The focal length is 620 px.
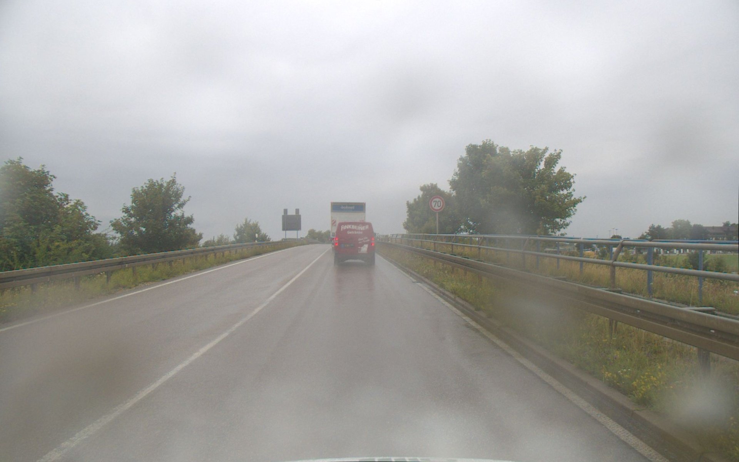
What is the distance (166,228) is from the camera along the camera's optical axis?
3595 centimetres

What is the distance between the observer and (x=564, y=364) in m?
6.97

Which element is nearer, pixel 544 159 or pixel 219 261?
pixel 219 261

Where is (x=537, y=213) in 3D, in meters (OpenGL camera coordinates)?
(8.27, 0.67, -31.66)

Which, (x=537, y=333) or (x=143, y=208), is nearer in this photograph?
(x=537, y=333)

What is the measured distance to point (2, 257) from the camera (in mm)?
18929

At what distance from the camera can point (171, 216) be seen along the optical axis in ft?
124

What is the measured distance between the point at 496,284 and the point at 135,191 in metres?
29.2

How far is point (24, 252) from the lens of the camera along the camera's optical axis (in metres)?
19.5

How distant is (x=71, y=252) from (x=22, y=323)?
11.0 m

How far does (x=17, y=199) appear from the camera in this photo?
20.6m

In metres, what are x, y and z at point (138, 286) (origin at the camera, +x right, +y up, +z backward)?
(-6.64, -1.57, -17.41)

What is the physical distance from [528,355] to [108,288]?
12.4 m

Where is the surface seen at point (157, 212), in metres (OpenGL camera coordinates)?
(-12.28, 0.79, -35.03)

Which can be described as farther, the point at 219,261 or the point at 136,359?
the point at 219,261

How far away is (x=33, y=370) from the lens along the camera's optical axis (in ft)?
22.6

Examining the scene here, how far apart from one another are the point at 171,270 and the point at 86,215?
131 inches

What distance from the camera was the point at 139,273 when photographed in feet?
63.6

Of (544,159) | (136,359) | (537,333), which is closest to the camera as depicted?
(136,359)

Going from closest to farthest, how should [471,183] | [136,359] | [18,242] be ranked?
1. [136,359]
2. [18,242]
3. [471,183]

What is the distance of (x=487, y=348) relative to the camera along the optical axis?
26.3ft

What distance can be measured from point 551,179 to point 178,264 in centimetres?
1917

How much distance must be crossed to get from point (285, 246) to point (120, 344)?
53.4 m
